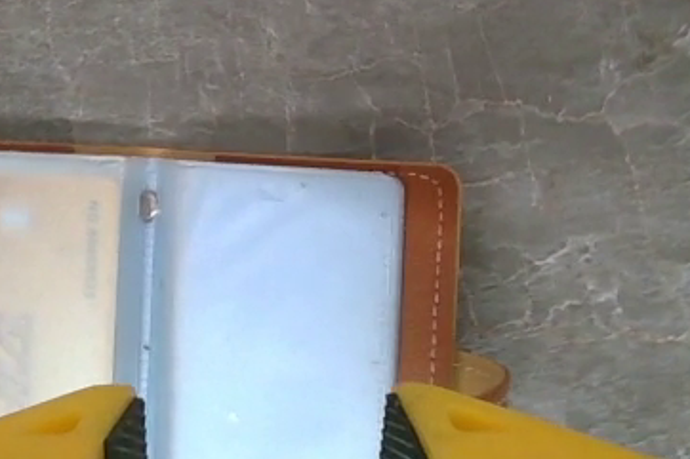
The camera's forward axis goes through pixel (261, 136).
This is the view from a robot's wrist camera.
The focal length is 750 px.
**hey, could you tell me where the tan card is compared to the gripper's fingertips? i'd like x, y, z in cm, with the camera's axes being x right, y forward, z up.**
(-6.6, 9.7, -0.6)

